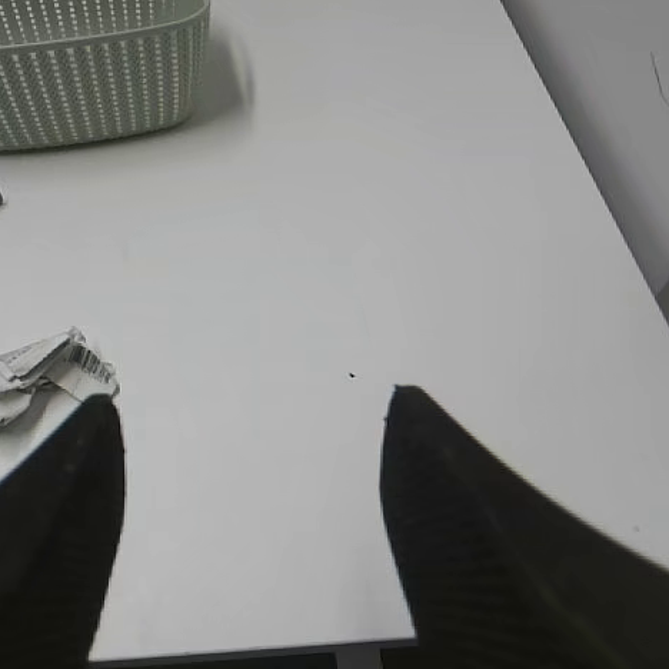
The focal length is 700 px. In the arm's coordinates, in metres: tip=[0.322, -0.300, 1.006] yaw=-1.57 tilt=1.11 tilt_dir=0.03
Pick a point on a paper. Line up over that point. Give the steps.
Paper: at (19, 385)
Where the gripper would land: below the image
Gap right in the image ~ -0.126 m
Gap up in the image ~ 0.137 m
Image right, in the arm's axes = (cos(yaw), sin(yaw)) = (cos(-1.57), sin(-1.57)) = (0.001, -1.000)
Image up, in the arm's axes = (-sin(yaw), cos(yaw)) = (1.000, 0.001)
Move = gap right * image right + gap up * image up = -0.126 * (0.001, -1.000) + 0.137 * (1.000, 0.001) = (0.137, 0.126) m
New position = tip + move = (0.322, -0.300) + (0.137, 0.126) = (0.459, -0.174) m
Length of the move = sqrt(0.137**2 + 0.126**2) = 0.186 m
Lined up already (within 0.02 m)? 0.186 >= 0.02, so no
